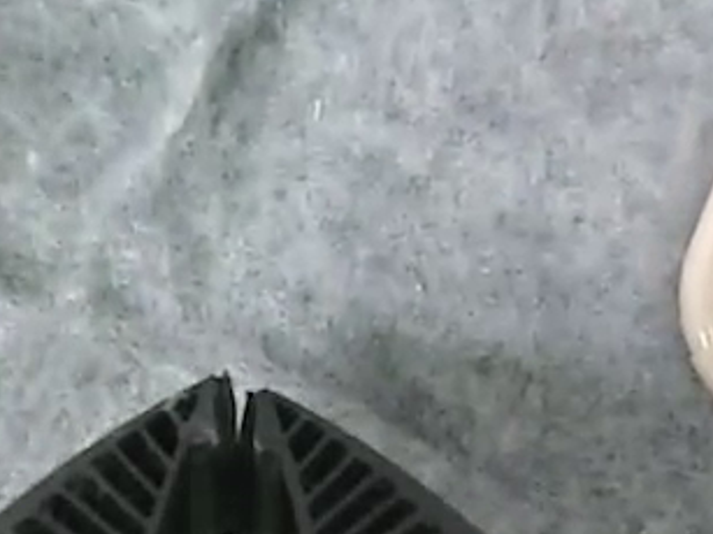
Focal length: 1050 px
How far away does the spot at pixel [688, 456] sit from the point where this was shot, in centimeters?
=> ~14.4 cm.
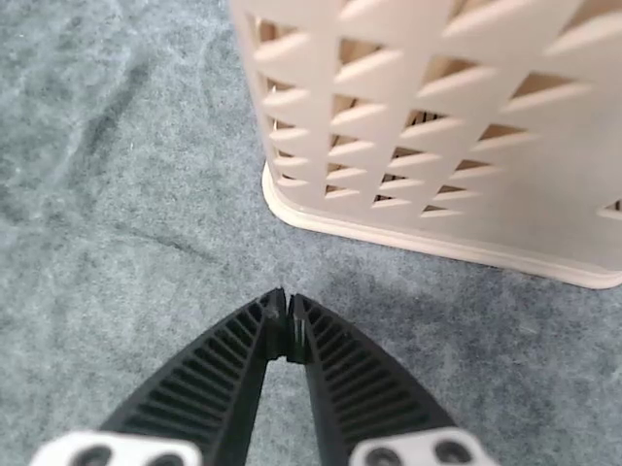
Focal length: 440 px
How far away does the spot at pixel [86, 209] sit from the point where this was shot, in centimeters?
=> ~16.6 cm.
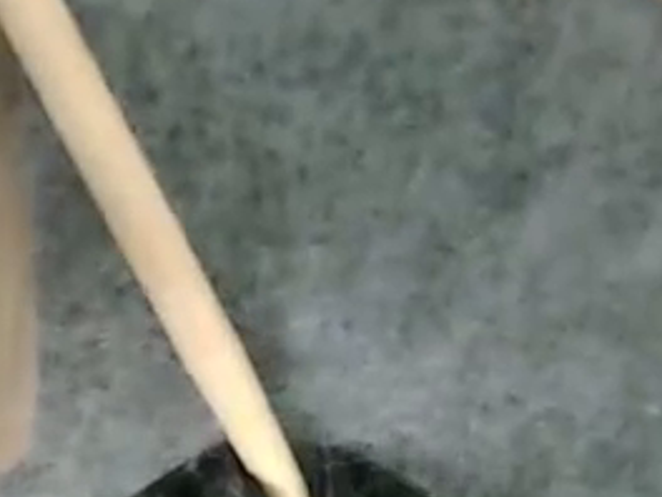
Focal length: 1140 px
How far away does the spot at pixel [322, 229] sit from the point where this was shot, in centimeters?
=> ~13.0 cm.
